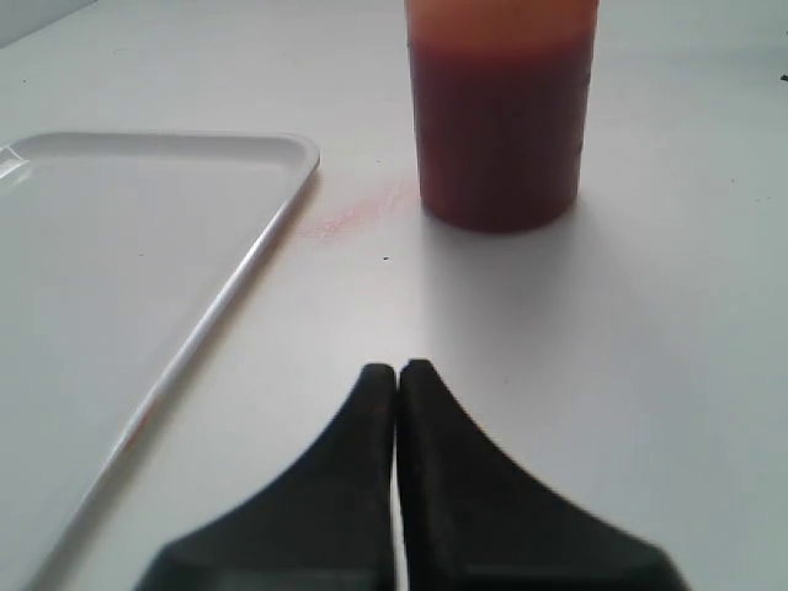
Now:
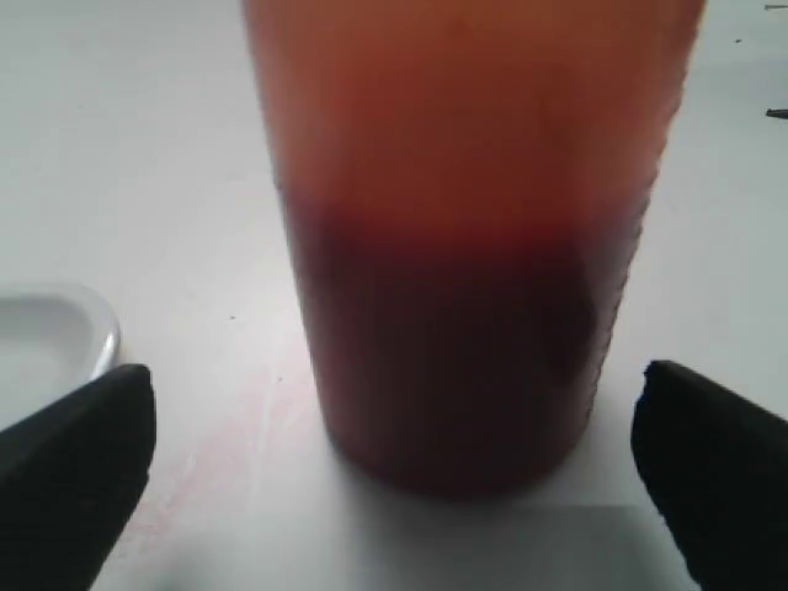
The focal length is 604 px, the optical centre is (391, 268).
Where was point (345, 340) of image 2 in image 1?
[433, 122]
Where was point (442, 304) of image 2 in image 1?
[474, 90]
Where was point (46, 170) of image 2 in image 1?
[277, 90]
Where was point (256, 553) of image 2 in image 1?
[379, 242]
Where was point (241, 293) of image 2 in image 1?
[385, 151]
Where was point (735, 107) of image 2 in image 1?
[758, 74]
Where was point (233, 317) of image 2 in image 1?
[379, 160]
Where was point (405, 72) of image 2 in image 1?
out of view
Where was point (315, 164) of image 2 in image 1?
[426, 22]
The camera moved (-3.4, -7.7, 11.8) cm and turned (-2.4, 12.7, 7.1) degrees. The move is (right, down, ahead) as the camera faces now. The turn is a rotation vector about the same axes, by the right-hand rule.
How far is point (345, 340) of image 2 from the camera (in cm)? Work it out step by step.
Same point in image 1: (433, 122)
Lens distortion: small
Without the rotation = (433, 122) rotated by (2.4, -12.7, -7.1) degrees = (278, 97)
Parallax in y = 97 - 340 = -243 px
Pixels from centre = 97 - 268 = -171 px
Depth = (focal length * move down - pixels from centre * move ahead) / parallax = (604 * (-7.7) - (-171) * 11.8) / (-243) = (-4650.8 - (-2017.8)) / (-243) = -2633 / (-243) = 10.8 cm
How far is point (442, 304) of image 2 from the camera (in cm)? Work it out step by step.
Same point in image 1: (474, 90)
Lens distortion: small
Without the rotation = (474, 90) rotated by (2.4, -12.7, -7.1) degrees = (315, 62)
Parallax in y = 62 - 304 = -242 px
Pixels from centre = 62 - 268 = -206 px
Depth = (focal length * move down - pixels from centre * move ahead) / parallax = (604 * (-7.7) - (-206) * 11.8) / (-242) = (-4650.8 - (-2430.8)) / (-242) = -2220 / (-242) = 9.2 cm
